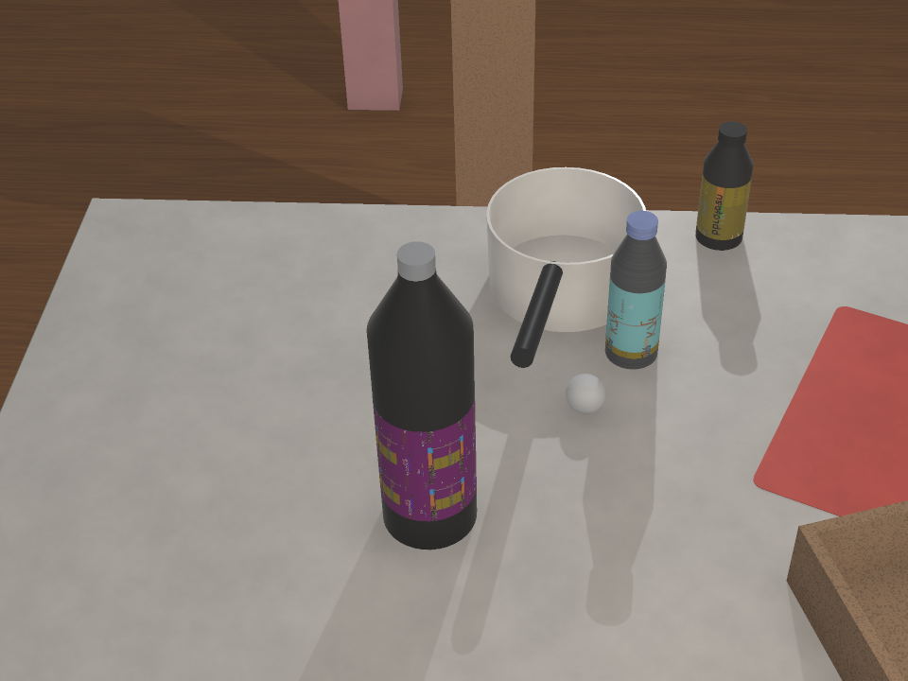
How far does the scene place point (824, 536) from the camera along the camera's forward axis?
117.9cm

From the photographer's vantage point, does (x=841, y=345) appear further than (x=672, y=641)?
Yes

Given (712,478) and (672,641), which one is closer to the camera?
(672,641)

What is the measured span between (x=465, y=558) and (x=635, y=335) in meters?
0.303

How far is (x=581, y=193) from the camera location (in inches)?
61.13

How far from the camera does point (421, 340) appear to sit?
1.103 metres

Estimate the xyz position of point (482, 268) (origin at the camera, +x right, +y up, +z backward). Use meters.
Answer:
(0.032, 0.081, -1.560)

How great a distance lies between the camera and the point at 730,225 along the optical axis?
155.0 centimetres

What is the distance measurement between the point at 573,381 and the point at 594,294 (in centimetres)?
11.9

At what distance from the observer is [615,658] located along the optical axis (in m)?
1.174

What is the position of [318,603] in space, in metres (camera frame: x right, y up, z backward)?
(-0.120, -0.232, -1.223)

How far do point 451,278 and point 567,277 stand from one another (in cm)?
17.2

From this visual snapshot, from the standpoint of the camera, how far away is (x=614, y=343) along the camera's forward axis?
1.422 meters

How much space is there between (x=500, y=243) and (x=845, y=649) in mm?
542

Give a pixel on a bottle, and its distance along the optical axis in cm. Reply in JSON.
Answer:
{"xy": [424, 405], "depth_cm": 113.9}

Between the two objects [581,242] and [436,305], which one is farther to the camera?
[581,242]

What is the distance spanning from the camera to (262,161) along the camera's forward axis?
3.045 metres

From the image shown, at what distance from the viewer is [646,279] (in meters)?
1.353
